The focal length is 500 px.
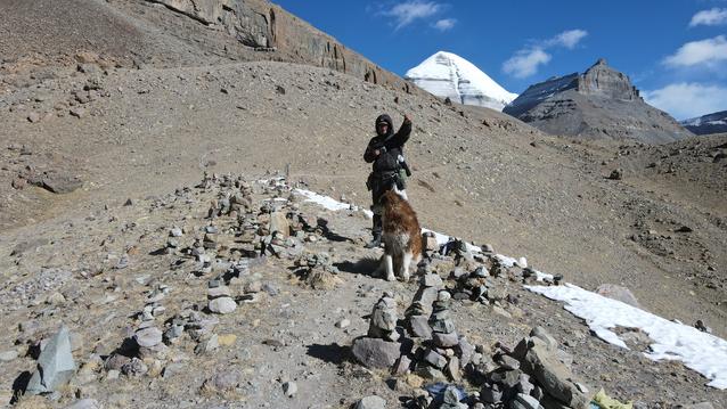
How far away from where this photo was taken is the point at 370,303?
215 inches

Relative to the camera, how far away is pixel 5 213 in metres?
12.4

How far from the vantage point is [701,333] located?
645 centimetres

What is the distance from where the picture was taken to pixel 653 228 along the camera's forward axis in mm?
18798

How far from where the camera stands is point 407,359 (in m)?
4.06

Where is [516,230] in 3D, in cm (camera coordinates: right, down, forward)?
(508, 87, 1661)

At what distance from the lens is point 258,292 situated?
17.6 ft

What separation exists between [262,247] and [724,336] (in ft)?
38.3

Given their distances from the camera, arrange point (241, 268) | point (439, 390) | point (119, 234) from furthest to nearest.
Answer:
point (119, 234), point (241, 268), point (439, 390)

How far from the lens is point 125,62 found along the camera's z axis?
88.9 feet

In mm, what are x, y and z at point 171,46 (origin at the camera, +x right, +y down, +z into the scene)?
(-11523, -9507, 30036)

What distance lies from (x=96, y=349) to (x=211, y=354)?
1042 millimetres

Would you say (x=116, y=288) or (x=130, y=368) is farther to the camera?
(x=116, y=288)

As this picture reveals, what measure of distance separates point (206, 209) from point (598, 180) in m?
21.5

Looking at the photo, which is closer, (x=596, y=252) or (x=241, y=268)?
(x=241, y=268)

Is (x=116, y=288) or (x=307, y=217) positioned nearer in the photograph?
(x=116, y=288)

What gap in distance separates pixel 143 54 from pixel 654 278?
27.0 m

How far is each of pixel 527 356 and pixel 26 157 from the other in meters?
16.3

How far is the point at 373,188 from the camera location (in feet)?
24.7

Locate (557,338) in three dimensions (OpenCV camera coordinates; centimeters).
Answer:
(226, 156, 581)

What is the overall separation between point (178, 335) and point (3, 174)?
12.8m

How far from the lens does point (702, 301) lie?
14.1m

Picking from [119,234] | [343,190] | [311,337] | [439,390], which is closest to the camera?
[439,390]
